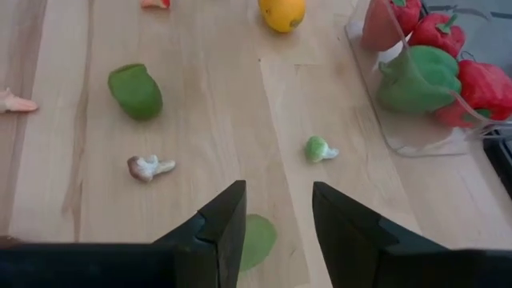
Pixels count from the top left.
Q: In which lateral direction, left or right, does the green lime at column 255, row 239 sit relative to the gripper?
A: I'm going with left.
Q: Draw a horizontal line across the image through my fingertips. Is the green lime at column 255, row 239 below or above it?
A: In the image, the green lime at column 255, row 239 is below the fingertips.
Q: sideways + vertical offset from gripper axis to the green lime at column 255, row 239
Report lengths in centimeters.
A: It's 1.3 cm left and 8.4 cm down in the gripper's frame.
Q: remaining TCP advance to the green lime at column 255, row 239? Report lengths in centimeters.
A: 6.8 cm forward.
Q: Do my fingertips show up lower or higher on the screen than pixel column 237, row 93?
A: In the picture, the fingertips appear lower than pixel column 237, row 93.
